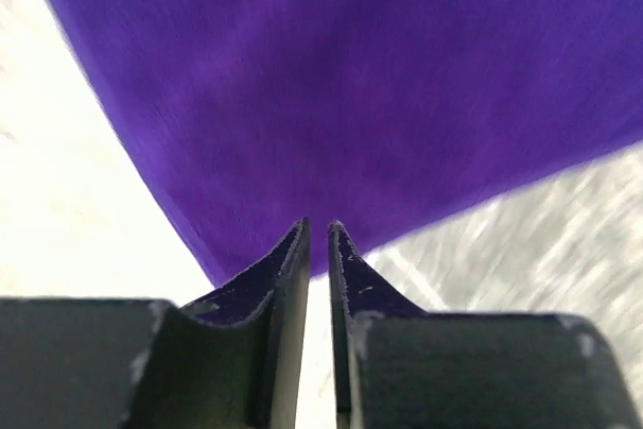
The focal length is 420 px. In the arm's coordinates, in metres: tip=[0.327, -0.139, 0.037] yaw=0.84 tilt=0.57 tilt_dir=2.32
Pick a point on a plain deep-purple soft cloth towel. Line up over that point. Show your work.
Plain deep-purple soft cloth towel: pixel (378, 79)
Going straight down, the gripper lands at: (318, 206)
Error right in the picture ~ 0.023 m
Error up in the picture ~ 0.051 m
Picture right, in the arm's axes = (cos(yaw), sin(yaw)) = (cos(0.84), sin(0.84)) = (0.667, 0.745)
Picture up, in the arm's axes = (-sin(yaw), cos(yaw)) = (-0.745, 0.667)
Move = error right * picture right + error up * picture up = 0.023 * (0.667, 0.745) + 0.051 * (-0.745, 0.667) = (-0.023, 0.051) m
Goal = tip + move = (0.327, -0.139) + (-0.023, 0.051) = (0.304, -0.088) m
Distance to move = sqrt((-0.023)**2 + 0.051**2) = 0.056 m
Lined up before the move (within 0.02 m)? 0.056 >= 0.02, so no
